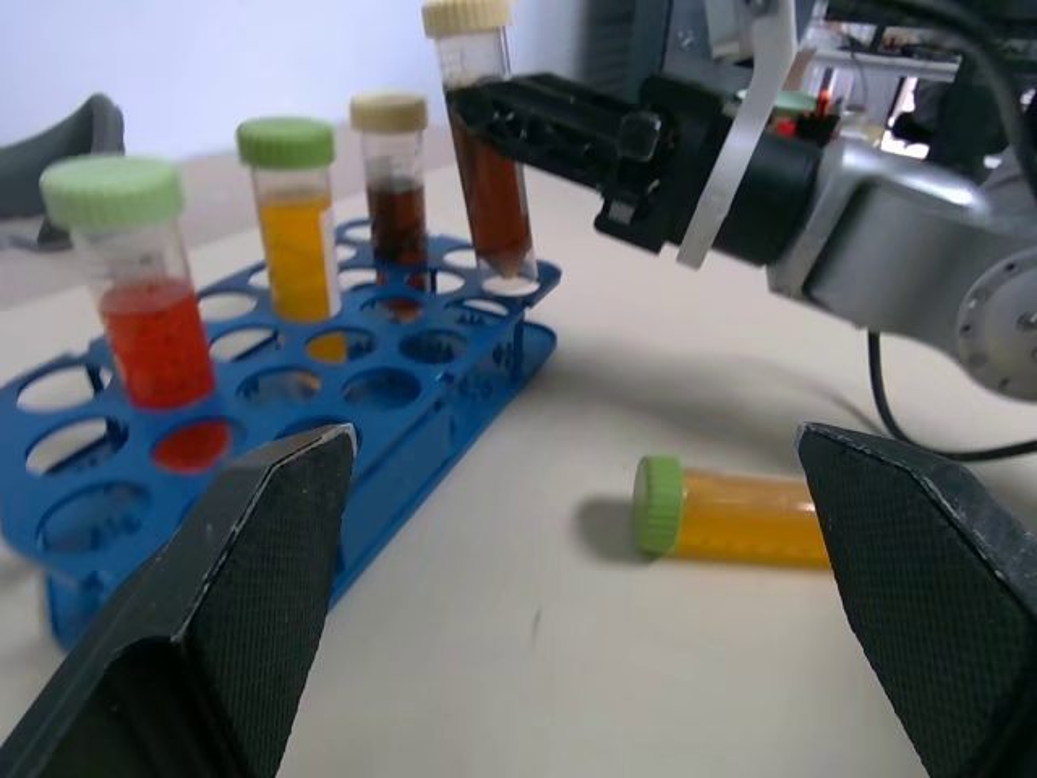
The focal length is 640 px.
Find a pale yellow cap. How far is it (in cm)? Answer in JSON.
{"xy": [376, 112], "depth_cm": 27.4}
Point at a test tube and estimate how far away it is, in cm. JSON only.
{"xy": [692, 514], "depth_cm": 21.3}
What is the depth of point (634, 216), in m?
0.235
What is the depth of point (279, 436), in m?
0.201
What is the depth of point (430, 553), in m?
0.224
